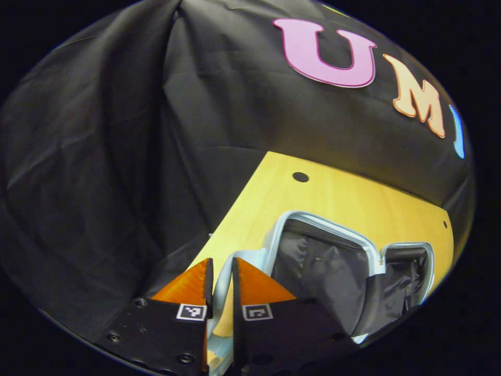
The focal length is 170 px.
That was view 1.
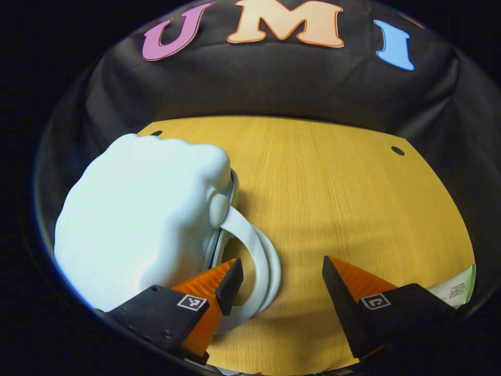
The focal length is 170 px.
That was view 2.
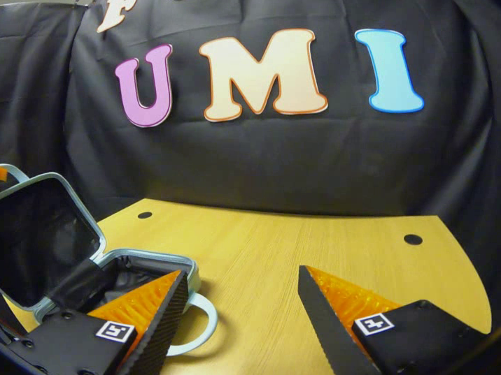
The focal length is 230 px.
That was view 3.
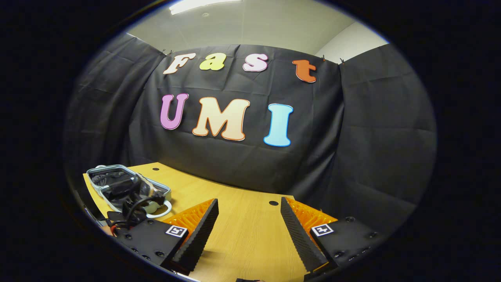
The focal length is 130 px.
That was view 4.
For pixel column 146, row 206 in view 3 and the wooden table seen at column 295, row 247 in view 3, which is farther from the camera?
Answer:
pixel column 146, row 206 in view 3
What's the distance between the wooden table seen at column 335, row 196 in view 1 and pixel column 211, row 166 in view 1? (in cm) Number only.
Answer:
51.6
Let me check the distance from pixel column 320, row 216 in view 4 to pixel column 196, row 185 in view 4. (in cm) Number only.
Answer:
70.8
